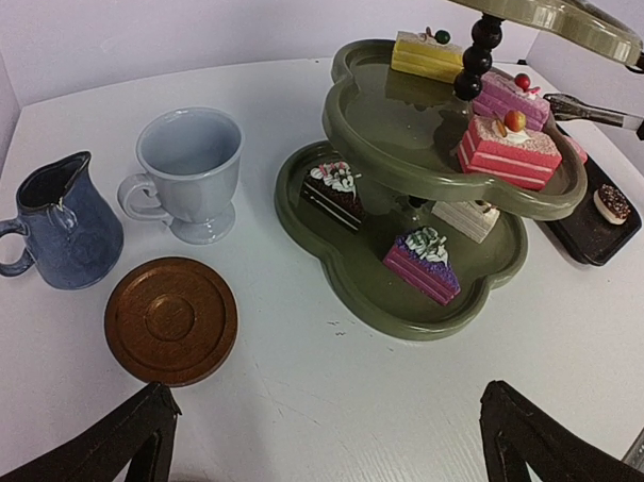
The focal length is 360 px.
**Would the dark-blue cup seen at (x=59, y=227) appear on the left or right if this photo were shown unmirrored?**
left

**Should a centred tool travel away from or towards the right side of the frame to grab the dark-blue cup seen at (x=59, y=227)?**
away from

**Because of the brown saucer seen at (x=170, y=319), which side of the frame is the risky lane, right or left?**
left

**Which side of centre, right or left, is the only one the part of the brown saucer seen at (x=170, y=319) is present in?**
left

